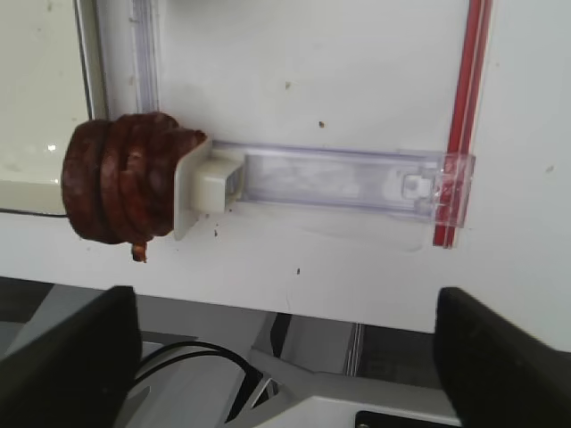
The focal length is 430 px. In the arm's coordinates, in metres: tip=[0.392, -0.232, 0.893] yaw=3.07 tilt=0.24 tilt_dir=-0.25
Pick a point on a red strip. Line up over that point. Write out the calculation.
Red strip: pixel (460, 128)
Where the gripper would land: (340, 185)
Offset right in the image ≈ 0.058 m
Offset up in the image ≈ 0.033 m
Image right, in the arm's axes = (cos(yaw), sin(yaw)) = (cos(3.07), sin(3.07)) = (-0.997, 0.072)
Image up, in the arm's axes = (-sin(yaw), cos(yaw)) = (-0.072, -0.997)
Move = offset right · image right + offset up · image up = 0.058 · (-0.997, 0.072) + 0.033 · (-0.072, -0.997) = (-0.060, -0.029) m
Goal = tip + move = (0.392, -0.232) + (-0.060, -0.029) = (0.332, -0.261) m
Distance to move = √((-0.060)² + (-0.029)²) = 0.067 m
Already lined up (within 0.02 m)? 0.067 ≥ 0.02, so no
